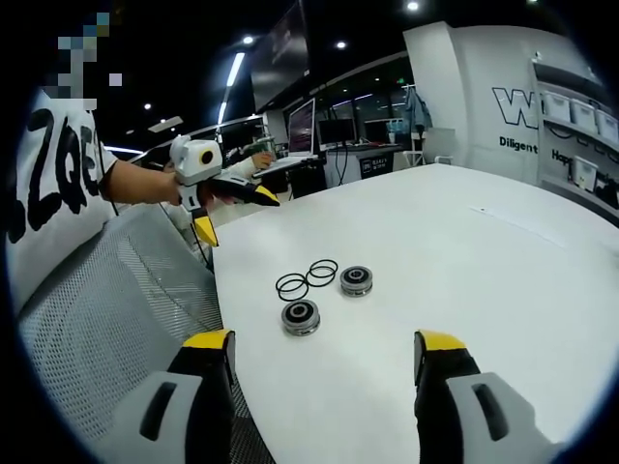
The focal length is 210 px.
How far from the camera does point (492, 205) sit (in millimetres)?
415

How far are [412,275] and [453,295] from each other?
6.7 cm

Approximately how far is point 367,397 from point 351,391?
15 mm

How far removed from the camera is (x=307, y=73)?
1.636 feet

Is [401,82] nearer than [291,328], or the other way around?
[291,328]

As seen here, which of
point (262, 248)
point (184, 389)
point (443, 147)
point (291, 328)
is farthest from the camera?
point (443, 147)

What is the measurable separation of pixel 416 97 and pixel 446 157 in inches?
31.71

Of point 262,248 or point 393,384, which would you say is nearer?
point 393,384

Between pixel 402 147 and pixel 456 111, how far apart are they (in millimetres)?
879

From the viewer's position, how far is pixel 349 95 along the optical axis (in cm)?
360.0

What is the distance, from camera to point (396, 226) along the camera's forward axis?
0.394 meters

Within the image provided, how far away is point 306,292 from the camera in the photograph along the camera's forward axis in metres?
0.267

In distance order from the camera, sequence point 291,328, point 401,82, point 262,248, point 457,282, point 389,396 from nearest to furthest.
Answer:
point 389,396, point 291,328, point 457,282, point 262,248, point 401,82

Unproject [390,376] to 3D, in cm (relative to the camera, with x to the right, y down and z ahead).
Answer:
(6.4, 12.4, 14.4)

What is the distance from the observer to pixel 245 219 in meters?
0.580

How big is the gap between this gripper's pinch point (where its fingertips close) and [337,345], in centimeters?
7.9

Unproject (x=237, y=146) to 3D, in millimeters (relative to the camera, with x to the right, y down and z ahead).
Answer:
(-1513, -1715, 3376)

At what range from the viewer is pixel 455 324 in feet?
0.565

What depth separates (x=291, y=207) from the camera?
1.989 feet

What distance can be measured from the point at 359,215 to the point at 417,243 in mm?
176

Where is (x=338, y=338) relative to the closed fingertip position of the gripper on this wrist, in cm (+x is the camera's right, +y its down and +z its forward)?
(1.8, 4.3, 6.9)

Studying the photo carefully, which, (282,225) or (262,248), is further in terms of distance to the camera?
(282,225)

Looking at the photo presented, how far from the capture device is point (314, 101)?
68.1 centimetres

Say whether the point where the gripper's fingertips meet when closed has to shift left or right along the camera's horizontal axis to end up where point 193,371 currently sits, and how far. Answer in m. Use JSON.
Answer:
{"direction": "left", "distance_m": 0.075}

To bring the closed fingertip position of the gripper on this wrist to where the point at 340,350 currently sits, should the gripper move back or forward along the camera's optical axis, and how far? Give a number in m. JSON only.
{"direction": "forward", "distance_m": 0.055}

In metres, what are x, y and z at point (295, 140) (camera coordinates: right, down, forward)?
(-0.108, -0.468, 0.907)

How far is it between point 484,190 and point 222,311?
31.56 inches
